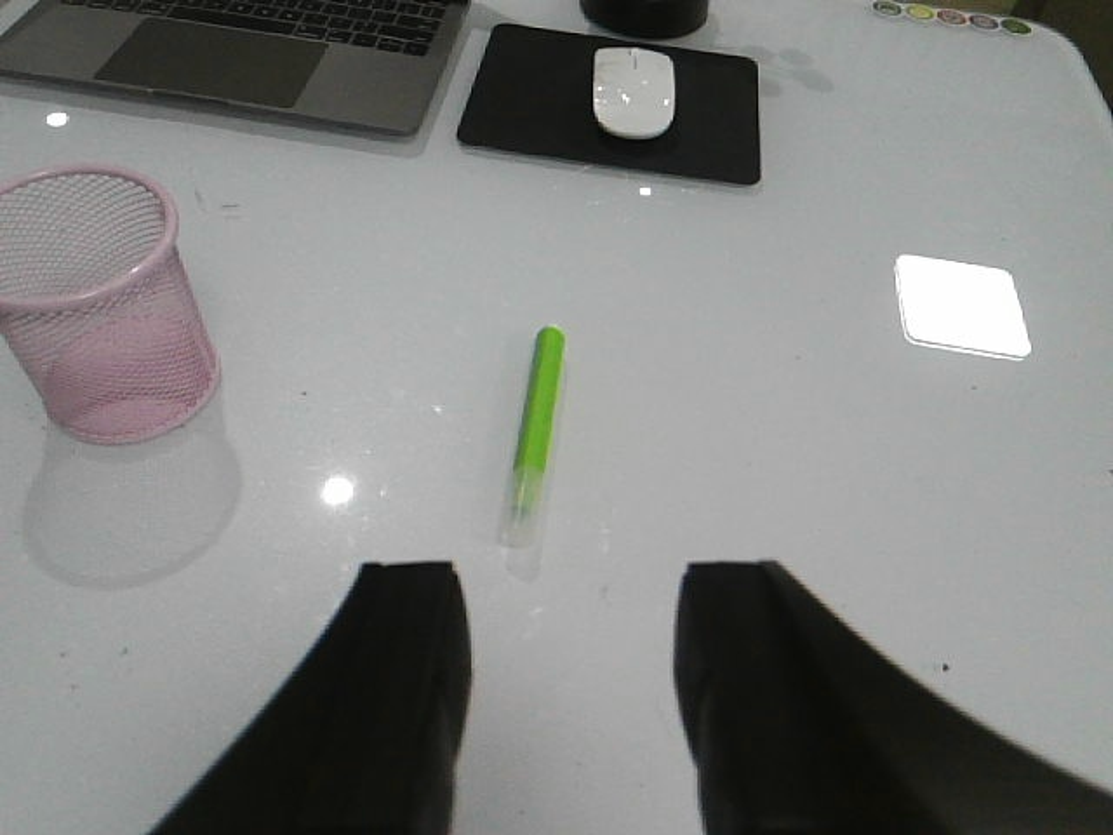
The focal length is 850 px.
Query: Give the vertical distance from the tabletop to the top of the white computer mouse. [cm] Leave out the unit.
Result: 2.4
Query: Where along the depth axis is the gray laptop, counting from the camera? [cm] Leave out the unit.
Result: 61.6
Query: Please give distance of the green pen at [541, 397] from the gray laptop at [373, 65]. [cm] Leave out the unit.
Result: 32.4
